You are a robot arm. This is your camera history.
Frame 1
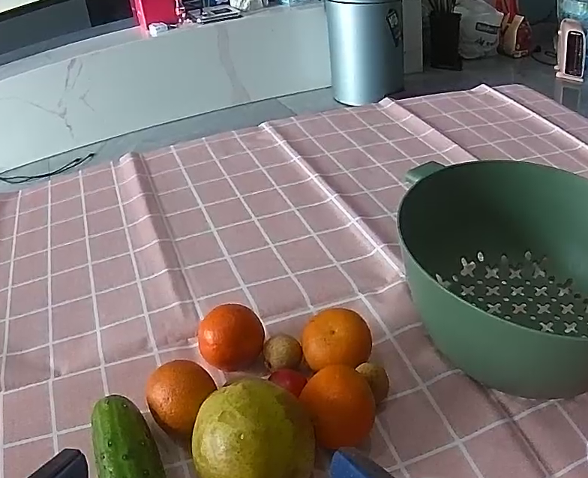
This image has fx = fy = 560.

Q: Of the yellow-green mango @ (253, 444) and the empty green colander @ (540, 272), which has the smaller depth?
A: The yellow-green mango.
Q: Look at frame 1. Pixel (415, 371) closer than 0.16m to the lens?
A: No.
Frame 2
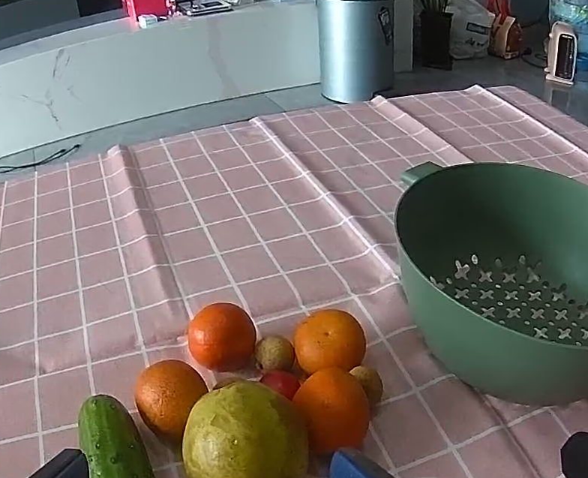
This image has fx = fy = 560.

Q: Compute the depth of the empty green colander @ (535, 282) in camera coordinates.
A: 0.4m.
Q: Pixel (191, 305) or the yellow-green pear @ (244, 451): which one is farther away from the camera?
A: Pixel (191, 305).
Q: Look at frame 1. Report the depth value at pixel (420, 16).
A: 2.0m.
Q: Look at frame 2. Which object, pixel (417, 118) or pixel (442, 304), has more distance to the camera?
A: Pixel (417, 118).
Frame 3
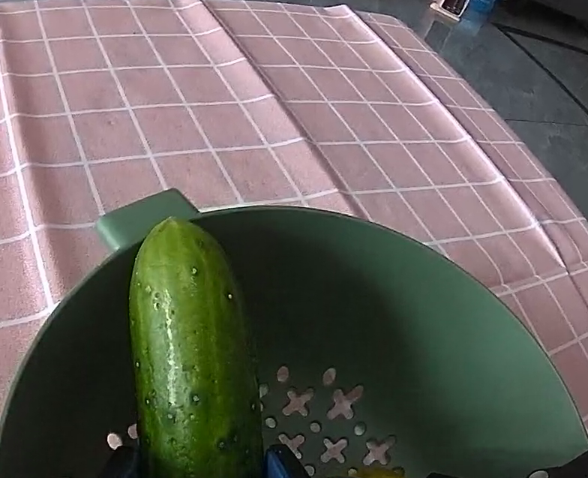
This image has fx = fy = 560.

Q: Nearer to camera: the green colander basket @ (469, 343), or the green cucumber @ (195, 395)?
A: The green cucumber.
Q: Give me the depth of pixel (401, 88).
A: 0.5m.
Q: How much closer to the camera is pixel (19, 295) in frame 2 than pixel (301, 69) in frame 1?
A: 1.5m.
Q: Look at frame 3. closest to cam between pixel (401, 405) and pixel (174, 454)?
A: Pixel (174, 454).
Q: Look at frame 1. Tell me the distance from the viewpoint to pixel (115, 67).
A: 1.6m.
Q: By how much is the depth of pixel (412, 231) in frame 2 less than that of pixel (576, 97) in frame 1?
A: 1.5m.
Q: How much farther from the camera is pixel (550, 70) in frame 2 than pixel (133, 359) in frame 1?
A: 1.8m.
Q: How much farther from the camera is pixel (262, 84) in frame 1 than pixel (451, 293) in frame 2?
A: 1.5m.
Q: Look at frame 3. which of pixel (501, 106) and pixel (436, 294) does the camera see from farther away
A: Pixel (501, 106).
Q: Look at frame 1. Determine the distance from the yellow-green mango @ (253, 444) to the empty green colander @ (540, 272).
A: 0.3m.
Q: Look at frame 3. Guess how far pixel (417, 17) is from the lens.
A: 1.8m.
